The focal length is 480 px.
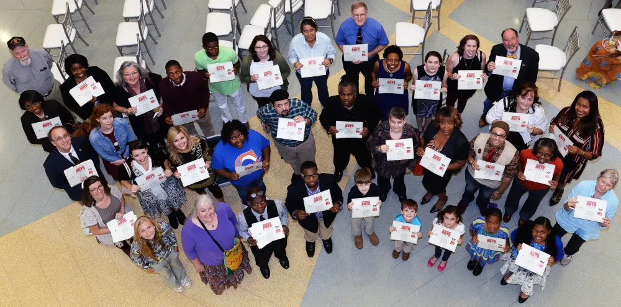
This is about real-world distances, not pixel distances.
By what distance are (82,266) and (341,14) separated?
616 centimetres

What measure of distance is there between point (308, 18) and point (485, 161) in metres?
2.90

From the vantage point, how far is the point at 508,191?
6.56 m

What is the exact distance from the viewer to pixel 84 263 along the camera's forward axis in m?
6.26

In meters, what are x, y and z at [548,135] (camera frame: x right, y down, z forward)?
(3.44, -0.26, 6.92)

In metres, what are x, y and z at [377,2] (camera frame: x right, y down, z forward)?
(1.29, -2.93, 9.23)

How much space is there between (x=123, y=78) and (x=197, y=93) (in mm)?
950

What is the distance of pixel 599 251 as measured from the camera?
5883 mm

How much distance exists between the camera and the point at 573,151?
17.6 feet

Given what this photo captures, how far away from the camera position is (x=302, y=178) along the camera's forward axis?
5070mm

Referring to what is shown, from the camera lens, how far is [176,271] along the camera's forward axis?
18.6 ft

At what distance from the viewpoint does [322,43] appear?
6.50m

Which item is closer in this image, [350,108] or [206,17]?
[350,108]

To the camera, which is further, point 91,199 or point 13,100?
point 13,100

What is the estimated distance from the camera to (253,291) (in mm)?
5902

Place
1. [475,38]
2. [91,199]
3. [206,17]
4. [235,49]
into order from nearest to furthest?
[91,199] < [475,38] < [235,49] < [206,17]

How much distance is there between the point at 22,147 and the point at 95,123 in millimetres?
2785

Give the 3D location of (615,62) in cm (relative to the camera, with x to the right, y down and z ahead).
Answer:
(458, -136, 719)

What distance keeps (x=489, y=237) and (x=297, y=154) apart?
241 cm

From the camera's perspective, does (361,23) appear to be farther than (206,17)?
No

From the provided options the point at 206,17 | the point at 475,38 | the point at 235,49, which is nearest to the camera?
the point at 475,38

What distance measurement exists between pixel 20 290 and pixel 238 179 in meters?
3.22

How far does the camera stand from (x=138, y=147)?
17.0 ft
